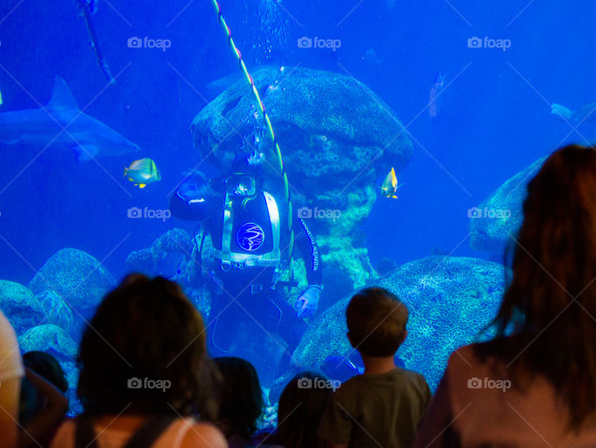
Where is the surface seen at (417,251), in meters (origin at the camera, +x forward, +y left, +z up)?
(57.14, -14.91, -3.50)

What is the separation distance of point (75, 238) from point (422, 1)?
57581 mm

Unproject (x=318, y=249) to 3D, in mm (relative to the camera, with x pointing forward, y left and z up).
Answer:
(9933, -444, -551)

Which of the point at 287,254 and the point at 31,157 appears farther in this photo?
the point at 31,157

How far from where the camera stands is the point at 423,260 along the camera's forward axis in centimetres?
921

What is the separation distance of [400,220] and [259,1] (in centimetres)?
4037

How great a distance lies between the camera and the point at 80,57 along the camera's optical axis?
61506 millimetres

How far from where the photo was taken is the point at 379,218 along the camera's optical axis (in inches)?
2772

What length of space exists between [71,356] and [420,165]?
2936 inches

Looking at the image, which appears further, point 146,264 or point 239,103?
point 146,264

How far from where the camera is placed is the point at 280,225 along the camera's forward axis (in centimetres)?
826

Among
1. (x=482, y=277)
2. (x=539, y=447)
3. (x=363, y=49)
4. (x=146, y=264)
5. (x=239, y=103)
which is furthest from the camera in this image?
(x=363, y=49)

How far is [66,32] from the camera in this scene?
6076cm

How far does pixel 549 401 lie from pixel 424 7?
253 feet

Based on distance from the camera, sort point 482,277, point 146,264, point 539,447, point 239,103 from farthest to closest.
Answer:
1. point 146,264
2. point 239,103
3. point 482,277
4. point 539,447

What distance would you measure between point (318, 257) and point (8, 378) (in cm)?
803

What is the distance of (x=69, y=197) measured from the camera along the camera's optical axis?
210ft

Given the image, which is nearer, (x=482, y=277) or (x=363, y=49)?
(x=482, y=277)

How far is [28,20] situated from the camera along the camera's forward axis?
5929cm

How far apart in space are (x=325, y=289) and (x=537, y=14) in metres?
77.9

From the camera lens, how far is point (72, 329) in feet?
37.8

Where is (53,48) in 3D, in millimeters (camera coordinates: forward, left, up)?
(64347, 33981, 24205)

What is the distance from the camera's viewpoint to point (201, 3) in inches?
2155
